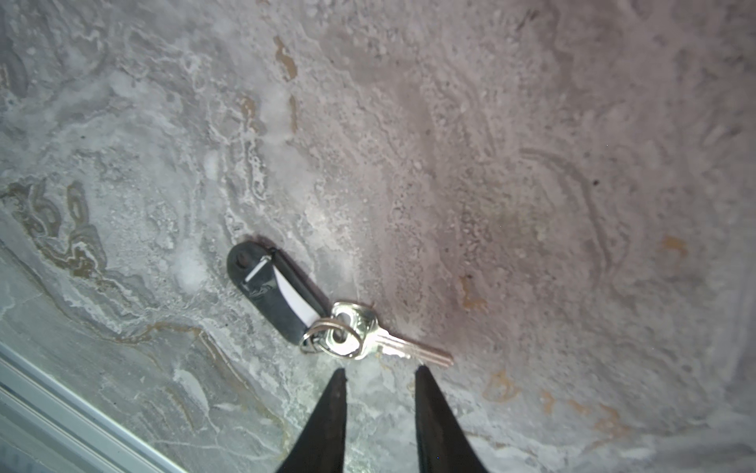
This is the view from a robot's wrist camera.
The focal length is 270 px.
| length (the black fob key) | 43 millimetres |
| the black fob key depth estimate | 108 millimetres |
